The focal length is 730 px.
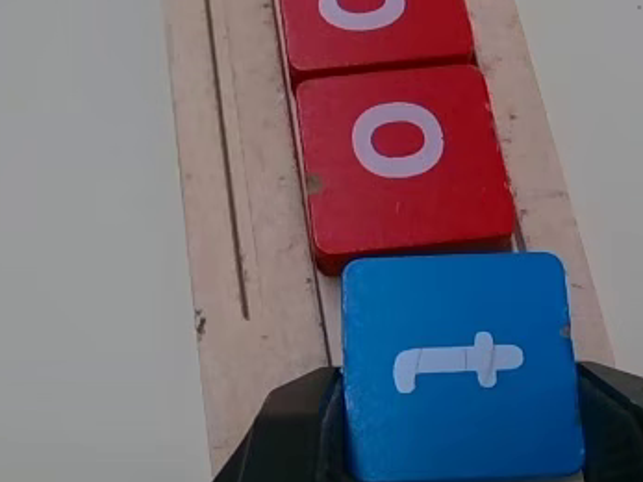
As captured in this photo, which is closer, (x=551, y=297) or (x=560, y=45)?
(x=551, y=297)

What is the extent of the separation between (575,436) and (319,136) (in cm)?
5.7

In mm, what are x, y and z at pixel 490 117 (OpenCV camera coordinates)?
(26, -19, 113)

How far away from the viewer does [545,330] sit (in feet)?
0.30

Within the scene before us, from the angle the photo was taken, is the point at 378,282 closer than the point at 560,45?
Yes

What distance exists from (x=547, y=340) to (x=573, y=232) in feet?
0.09

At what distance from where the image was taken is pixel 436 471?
8.5cm

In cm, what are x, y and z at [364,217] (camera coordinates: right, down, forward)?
(0.6, -0.3, 10.7)

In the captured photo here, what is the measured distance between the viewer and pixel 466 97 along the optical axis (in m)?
0.11

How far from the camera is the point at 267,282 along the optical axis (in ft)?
0.37

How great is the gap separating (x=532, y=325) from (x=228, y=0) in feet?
0.26

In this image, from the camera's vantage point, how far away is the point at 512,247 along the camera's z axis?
108mm

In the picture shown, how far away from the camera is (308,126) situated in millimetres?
113

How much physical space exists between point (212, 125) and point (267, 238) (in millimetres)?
22

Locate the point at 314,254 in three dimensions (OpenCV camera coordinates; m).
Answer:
(-0.001, 0.002, 0.110)

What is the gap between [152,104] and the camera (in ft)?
0.44

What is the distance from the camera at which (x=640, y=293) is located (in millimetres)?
112

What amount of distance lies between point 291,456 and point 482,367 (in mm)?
30

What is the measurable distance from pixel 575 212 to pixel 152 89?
0.08 meters

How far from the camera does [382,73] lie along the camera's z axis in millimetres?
116
